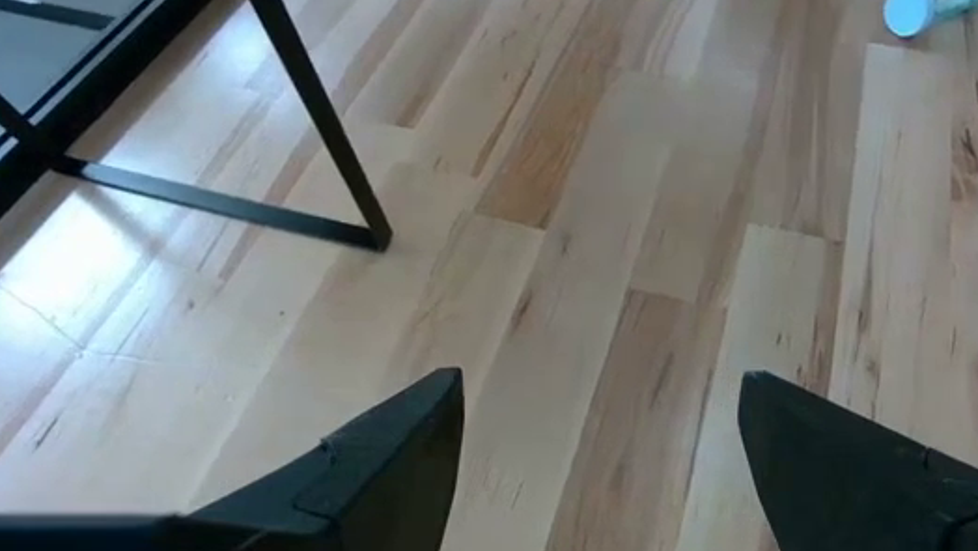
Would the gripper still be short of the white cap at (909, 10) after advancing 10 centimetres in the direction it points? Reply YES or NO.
YES
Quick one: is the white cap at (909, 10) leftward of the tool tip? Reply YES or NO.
NO
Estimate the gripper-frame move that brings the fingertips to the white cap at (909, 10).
right: 18.0 centimetres, up: 8.9 centimetres, forward: 26.2 centimetres
